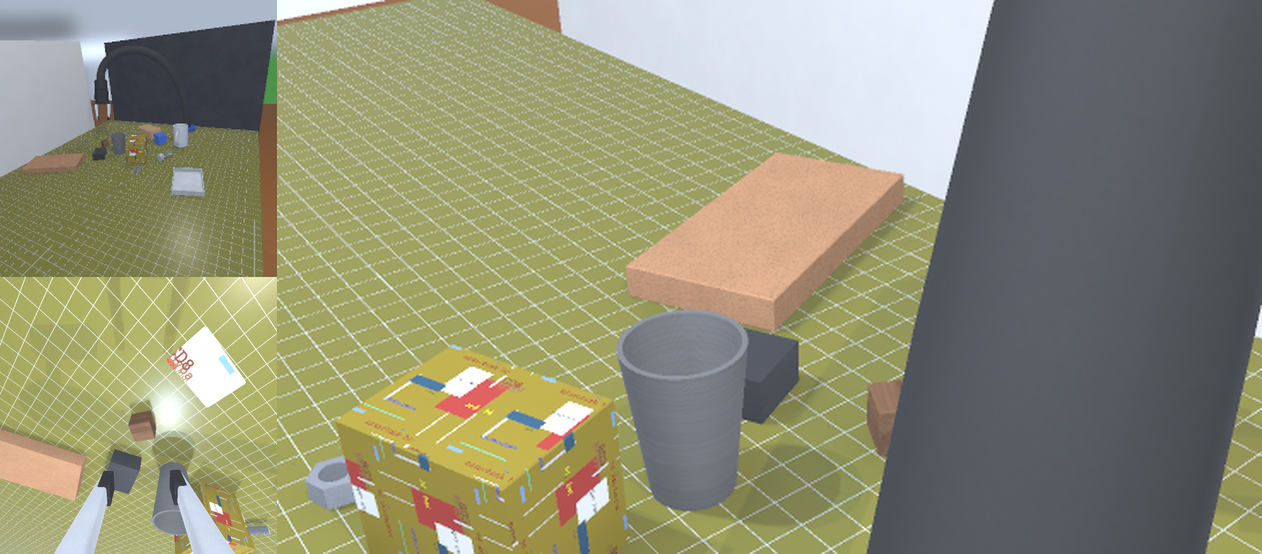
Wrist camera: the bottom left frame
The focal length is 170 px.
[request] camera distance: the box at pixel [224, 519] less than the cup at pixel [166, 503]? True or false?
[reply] false
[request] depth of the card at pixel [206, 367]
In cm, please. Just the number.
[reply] 19.9
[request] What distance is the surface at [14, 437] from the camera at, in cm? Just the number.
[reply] 29.5
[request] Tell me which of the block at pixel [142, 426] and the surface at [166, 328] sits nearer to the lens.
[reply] surface at [166, 328]
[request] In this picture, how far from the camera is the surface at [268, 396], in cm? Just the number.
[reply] 20.9
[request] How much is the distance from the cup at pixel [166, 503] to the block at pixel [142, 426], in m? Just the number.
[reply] 0.108
